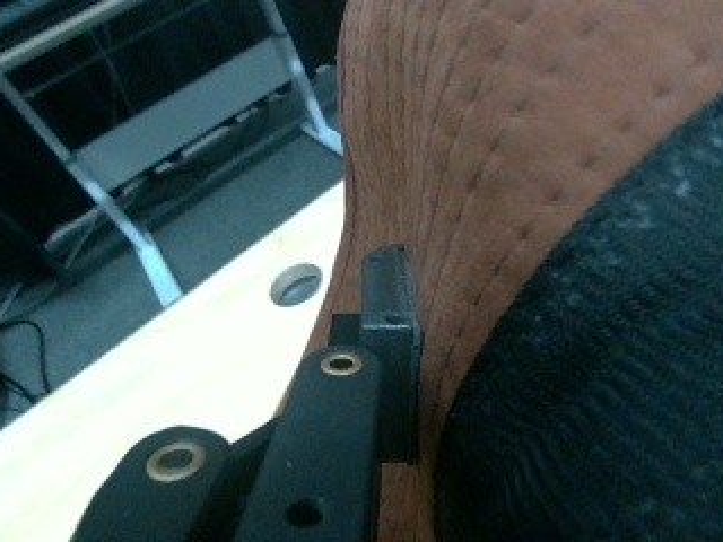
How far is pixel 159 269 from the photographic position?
1601 millimetres

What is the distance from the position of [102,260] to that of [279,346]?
1.610 metres

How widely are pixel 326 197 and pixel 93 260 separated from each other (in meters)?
1.566

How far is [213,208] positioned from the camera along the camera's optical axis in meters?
1.739

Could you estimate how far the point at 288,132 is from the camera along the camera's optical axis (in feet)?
6.441

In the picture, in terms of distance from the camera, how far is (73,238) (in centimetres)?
181.2

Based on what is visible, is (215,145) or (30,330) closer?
(30,330)

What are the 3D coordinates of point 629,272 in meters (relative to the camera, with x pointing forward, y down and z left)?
(0.055, 0.000, -0.030)

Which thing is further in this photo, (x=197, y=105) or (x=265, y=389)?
(x=197, y=105)

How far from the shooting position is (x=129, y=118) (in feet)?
5.263

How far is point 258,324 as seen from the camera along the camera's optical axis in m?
0.420

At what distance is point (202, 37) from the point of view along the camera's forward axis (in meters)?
1.731

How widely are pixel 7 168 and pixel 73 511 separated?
5.192ft

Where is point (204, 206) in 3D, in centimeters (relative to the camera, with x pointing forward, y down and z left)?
(177.1, -23.2, 56.5)

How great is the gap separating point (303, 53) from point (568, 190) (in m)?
2.284

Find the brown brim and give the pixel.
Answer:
(475, 170)

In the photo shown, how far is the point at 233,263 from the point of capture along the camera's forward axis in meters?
0.489

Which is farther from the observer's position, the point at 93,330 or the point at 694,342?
the point at 93,330
